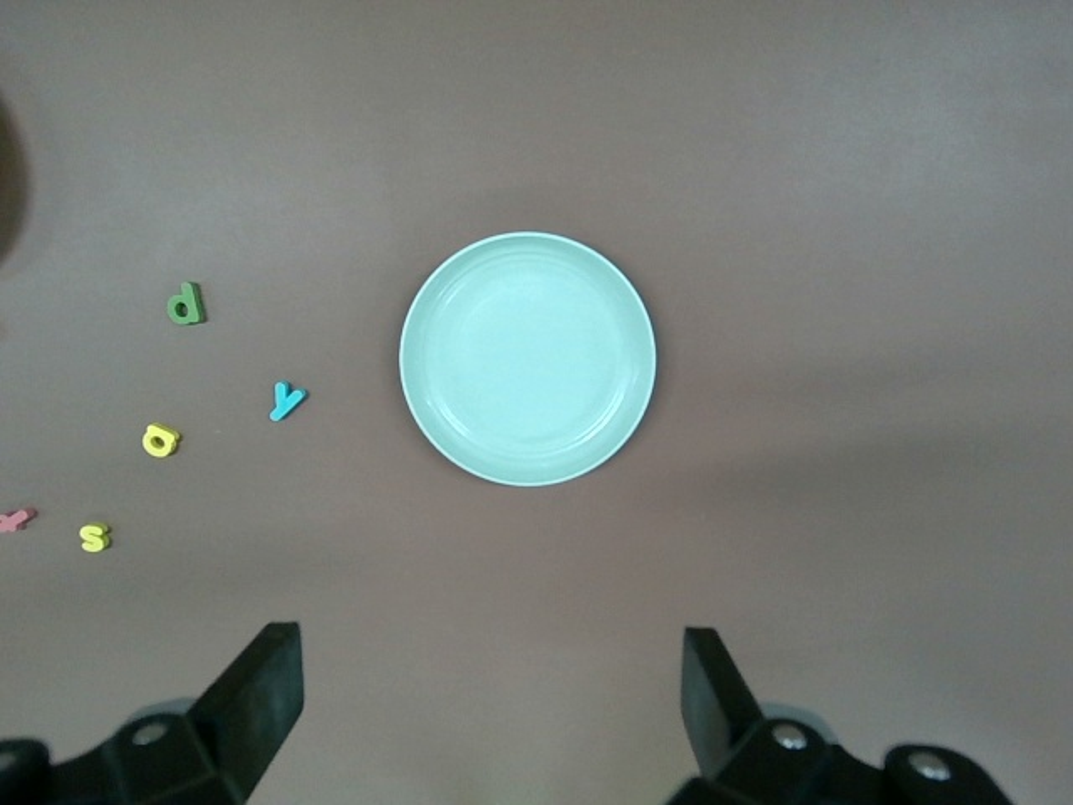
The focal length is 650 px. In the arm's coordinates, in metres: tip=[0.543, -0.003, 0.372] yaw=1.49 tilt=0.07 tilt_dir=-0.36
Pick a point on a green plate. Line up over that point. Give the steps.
Green plate: pixel (527, 359)
Spot straight below the gripper: (532, 393)
Error right in the picture ≈ -0.004 m
Error up in the picture ≈ 0.028 m
Picture right, in the arm's axes = (cos(yaw), sin(yaw)) = (cos(1.49), sin(1.49)) = (0.081, 0.997)
Picture up, in the arm's axes = (-sin(yaw), cos(yaw)) = (-0.997, 0.081)
Move = error right * picture right + error up * picture up = -0.004 * (0.081, 0.997) + 0.028 * (-0.997, 0.081) = (-0.028, -0.002) m
New position = tip + move = (0.543, -0.003) + (-0.028, -0.002) = (0.515, -0.005) m
Distance to move = sqrt((-0.028)^2 + (-0.002)^2) = 0.028 m
Lined up before the move (within 0.02 m)? 0.028 >= 0.02, so no
